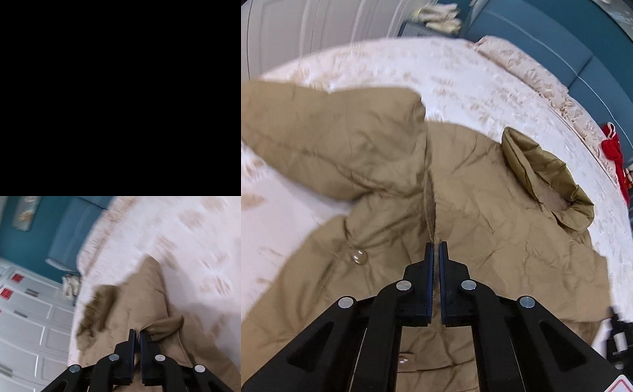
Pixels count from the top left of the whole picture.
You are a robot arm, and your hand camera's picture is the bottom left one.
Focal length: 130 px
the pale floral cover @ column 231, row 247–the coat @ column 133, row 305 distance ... 15.9 centimeters
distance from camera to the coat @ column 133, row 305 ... 18.5 centimeters
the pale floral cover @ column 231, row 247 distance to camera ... 10.5 centimeters
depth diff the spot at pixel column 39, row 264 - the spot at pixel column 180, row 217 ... 153.7 centimeters
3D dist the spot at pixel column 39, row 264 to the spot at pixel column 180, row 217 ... 215.5 centimeters
